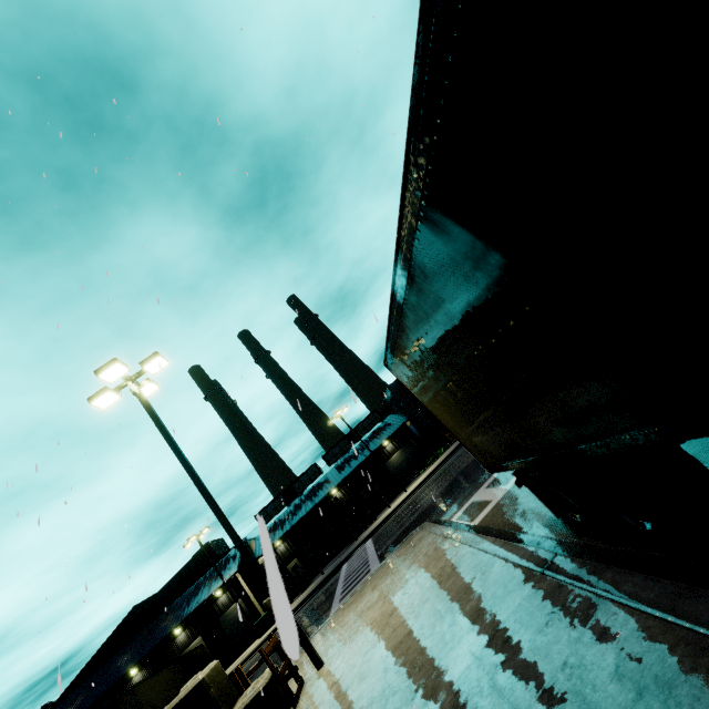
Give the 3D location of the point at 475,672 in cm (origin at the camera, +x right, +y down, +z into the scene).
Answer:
(132, 347, 386)

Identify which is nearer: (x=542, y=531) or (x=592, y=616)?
(x=592, y=616)

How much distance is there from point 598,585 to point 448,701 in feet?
6.80

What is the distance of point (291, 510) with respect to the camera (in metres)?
44.8

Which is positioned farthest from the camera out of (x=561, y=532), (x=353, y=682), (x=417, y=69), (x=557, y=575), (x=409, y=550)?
(x=409, y=550)

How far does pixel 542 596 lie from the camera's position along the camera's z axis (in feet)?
13.3

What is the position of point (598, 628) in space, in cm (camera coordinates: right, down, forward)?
(210, 236, 305)

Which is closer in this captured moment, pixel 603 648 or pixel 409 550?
pixel 603 648

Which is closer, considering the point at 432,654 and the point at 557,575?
the point at 557,575

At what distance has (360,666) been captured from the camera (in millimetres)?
6641

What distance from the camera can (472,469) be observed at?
16.6m

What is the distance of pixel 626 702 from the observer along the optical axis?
2.38 meters

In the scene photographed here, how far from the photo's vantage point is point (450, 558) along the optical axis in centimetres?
763

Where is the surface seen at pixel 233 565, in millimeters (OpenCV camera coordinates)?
(-12019, 20910, 35125)

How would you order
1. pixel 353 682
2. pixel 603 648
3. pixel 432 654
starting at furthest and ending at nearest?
pixel 353 682, pixel 432 654, pixel 603 648

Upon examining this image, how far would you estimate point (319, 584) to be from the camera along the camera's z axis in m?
26.3

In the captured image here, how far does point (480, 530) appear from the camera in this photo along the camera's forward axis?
8336mm

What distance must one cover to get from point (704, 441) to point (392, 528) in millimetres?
19592

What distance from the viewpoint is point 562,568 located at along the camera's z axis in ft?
13.5

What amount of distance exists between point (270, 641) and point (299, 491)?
43.9m

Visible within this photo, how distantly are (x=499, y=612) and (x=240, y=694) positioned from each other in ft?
25.7

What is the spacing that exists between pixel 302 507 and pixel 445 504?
32411mm

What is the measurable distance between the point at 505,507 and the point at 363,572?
11.3 meters
